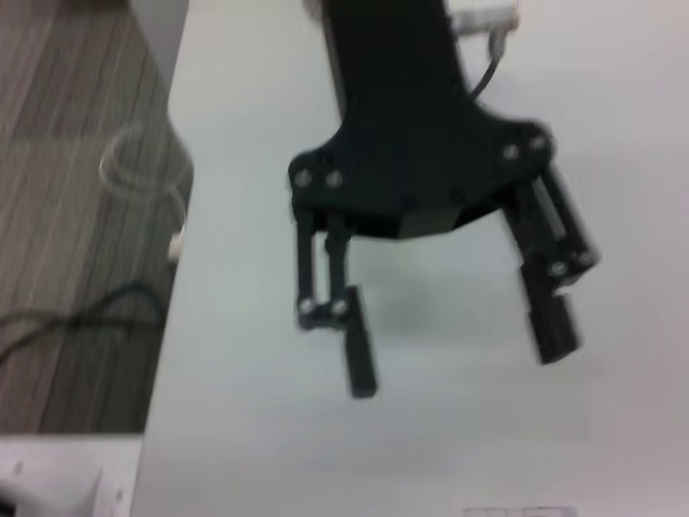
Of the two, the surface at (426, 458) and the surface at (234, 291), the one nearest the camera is the surface at (426, 458).
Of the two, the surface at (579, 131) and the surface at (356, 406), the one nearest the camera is the surface at (356, 406).
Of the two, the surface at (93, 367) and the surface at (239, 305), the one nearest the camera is the surface at (239, 305).
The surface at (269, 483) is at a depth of 28.1 cm.
